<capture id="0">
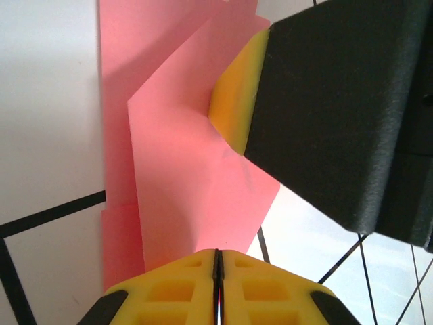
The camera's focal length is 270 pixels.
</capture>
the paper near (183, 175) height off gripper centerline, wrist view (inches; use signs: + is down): -0.7
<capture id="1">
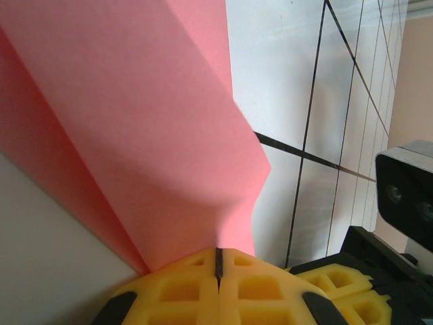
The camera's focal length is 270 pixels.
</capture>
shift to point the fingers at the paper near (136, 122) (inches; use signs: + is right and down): (-0.9, -2.0)
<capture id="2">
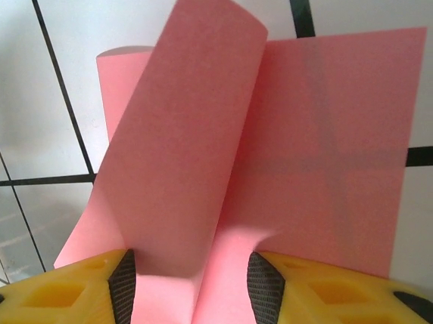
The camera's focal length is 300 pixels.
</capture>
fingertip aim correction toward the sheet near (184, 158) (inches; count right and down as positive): (-0.1, -1.5)
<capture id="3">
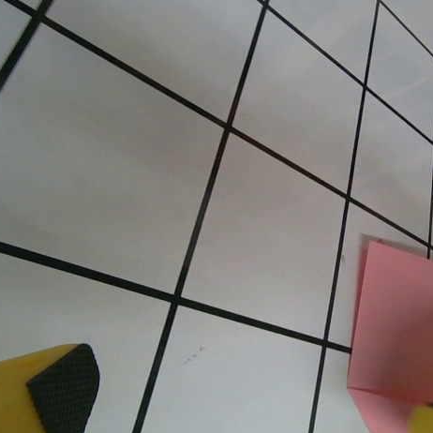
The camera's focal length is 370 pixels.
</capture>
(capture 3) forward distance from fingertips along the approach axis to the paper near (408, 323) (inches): 5.6
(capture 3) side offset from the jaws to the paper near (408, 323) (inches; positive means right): 3.9
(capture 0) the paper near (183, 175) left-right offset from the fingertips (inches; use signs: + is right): -0.6
